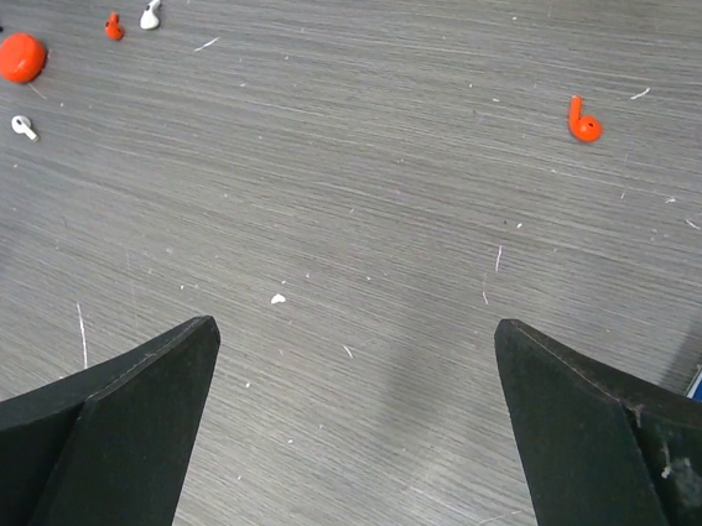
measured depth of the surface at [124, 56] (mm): 452
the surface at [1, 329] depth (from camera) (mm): 422
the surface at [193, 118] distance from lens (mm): 408
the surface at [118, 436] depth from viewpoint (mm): 92
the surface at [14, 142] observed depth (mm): 472
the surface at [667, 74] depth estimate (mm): 297
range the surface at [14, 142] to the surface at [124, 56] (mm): 139
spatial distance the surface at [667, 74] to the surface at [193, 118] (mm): 346
